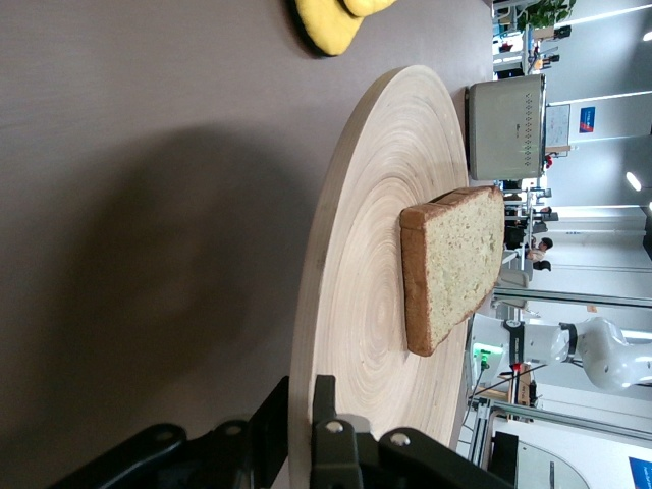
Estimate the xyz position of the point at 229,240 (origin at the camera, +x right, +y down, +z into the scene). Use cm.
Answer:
(-6.2, -0.5, 24.6)

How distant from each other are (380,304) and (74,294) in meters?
0.159

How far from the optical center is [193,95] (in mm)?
217

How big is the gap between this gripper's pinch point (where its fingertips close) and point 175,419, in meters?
0.090

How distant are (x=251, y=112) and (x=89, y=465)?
217mm

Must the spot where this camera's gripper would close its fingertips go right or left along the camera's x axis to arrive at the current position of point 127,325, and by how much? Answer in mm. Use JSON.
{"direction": "left", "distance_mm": 83}

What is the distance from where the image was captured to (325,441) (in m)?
0.109

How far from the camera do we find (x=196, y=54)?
8.58 inches

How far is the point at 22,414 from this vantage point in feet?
0.475

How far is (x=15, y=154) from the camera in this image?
5.57 inches

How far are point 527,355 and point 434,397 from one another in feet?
2.928

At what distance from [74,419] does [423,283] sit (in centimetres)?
20.3

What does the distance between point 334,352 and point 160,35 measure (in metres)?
0.180

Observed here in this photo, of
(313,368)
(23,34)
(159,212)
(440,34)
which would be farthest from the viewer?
(440,34)

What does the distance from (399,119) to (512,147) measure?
865 mm

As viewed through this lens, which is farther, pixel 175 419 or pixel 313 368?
pixel 175 419

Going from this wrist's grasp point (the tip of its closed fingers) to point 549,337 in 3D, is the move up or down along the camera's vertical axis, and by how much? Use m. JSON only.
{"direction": "down", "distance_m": 0.174}

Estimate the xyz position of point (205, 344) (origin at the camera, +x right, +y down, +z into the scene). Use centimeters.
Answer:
(-7.2, 5.6, 22.9)

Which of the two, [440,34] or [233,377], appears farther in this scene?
[440,34]

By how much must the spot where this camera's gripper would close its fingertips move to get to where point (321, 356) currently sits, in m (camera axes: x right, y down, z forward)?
(0.007, -0.016, 0.006)

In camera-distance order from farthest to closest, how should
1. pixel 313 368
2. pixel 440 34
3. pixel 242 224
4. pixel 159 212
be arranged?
pixel 440 34, pixel 242 224, pixel 159 212, pixel 313 368

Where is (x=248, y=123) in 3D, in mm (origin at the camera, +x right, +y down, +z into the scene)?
(-53, -82, 259)

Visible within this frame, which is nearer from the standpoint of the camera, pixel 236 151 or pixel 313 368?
pixel 313 368

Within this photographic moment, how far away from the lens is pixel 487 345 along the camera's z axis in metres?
1.109

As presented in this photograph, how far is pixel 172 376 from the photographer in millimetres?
208

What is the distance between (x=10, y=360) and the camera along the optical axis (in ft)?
0.462

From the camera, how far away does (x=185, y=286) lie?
0.215 metres
